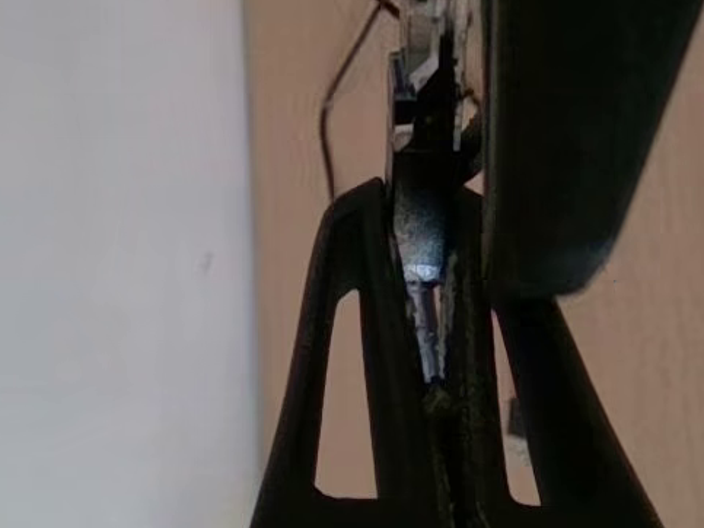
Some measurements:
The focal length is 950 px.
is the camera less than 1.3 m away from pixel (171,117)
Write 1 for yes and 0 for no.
1
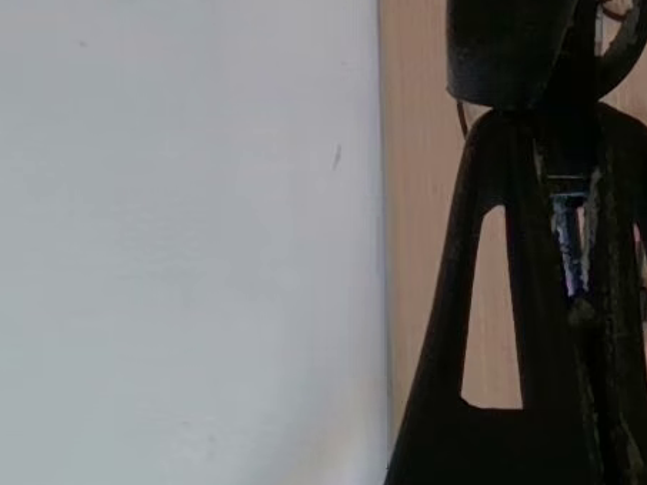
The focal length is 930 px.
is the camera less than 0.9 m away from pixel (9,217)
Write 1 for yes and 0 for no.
1
